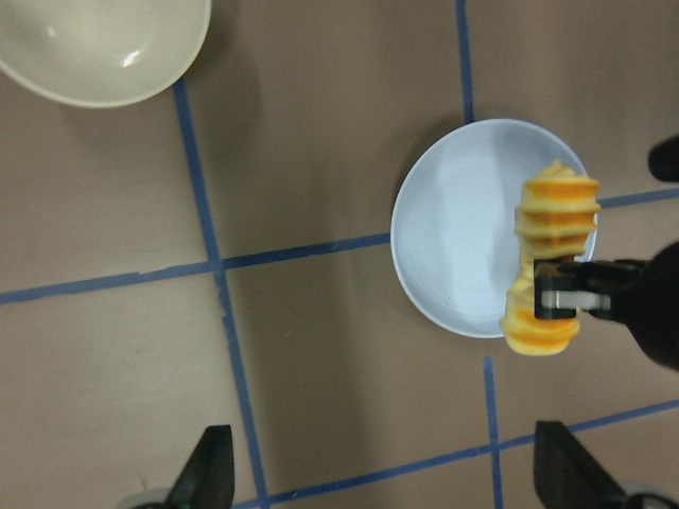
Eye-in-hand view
Prompt: Which is closest to the camera between the spot at pixel (x=594, y=312) and the spot at pixel (x=173, y=367)?
Response: The spot at pixel (x=594, y=312).

Prompt: Work out how far the spot at pixel (x=55, y=357) is from the camera's viewpoint. Give it in cm.
Response: 41.3 cm.

Prompt: Using depth, how far is the spot at pixel (x=594, y=312) from the spot at pixel (x=378, y=346) (cm)?
Response: 22.7 cm.

Prompt: How far off is the spot at pixel (x=378, y=346) from whoever took this picture (cm)?
Response: 46.8 cm.

Prompt: What depth would a depth sensor at the camera report for the spot at pixel (x=277, y=351) (cm)?
Response: 45.0 cm.

Prompt: What distance separates the spot at pixel (x=173, y=367) from the spot at pixel (x=290, y=154) (cm)?
Response: 21.3 cm.

Prompt: Estimate how far the spot at pixel (x=55, y=357) lies from the spot at pixel (x=277, y=351) in the physical scene. Give it in cm.
Response: 18.5 cm.

Prompt: The spot at pixel (x=290, y=154) — depth (cm)?
Response: 42.1 cm.

